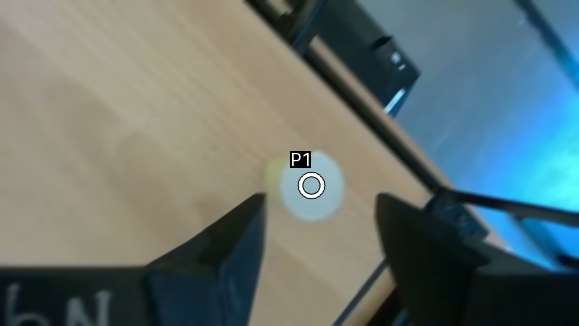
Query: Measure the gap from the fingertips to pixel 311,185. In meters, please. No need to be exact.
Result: 0.01
